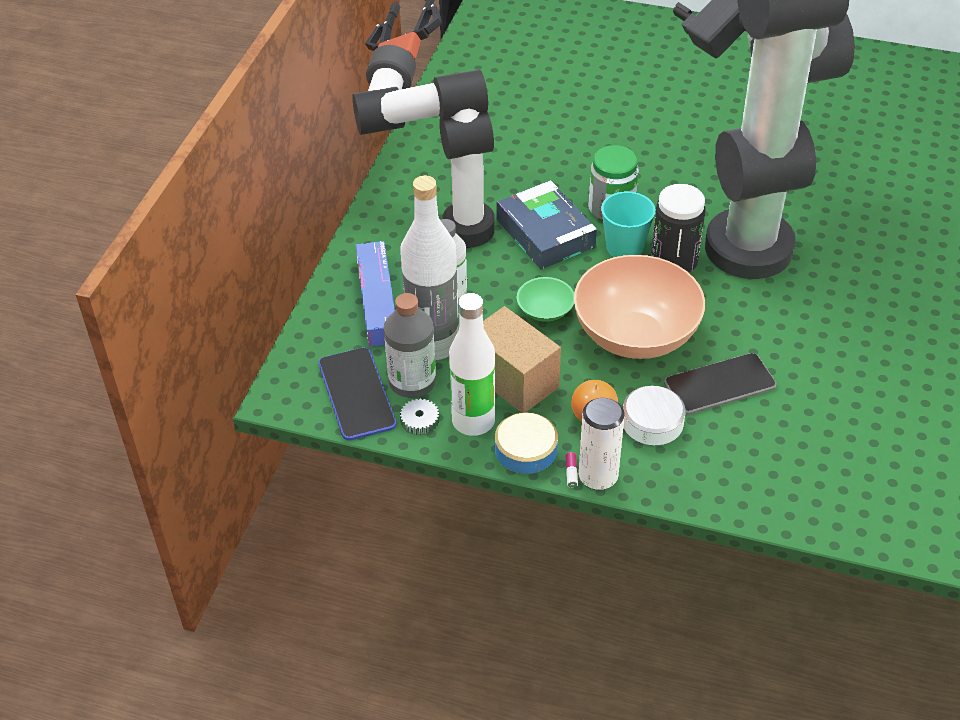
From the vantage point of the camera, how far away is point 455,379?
1816 millimetres

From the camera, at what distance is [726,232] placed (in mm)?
2098

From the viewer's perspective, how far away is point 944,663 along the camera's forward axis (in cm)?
234.6

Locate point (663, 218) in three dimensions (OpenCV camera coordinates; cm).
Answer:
(27.0, -20.8, 202.0)

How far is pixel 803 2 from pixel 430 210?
547mm

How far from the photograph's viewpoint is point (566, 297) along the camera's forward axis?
2.046 meters

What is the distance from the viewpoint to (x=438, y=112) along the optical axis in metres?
2.016

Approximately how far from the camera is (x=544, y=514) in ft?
8.421

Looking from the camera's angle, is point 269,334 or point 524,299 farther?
point 269,334

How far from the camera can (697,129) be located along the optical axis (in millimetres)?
2334

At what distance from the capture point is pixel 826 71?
1938 mm

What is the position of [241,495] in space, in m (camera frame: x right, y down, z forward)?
(-0.433, 0.246, 2.492)

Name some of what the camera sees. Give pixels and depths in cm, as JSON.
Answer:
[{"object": "phone", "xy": [721, 383], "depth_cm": 193.5}, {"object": "box", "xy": [375, 289], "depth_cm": 203.1}]

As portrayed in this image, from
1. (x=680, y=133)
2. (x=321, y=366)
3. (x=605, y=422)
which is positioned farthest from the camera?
(x=680, y=133)

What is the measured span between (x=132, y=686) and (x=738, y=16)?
147.3 cm

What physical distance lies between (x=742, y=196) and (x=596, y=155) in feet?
0.870

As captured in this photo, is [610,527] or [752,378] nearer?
[752,378]

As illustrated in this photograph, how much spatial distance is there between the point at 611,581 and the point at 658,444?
0.664 m
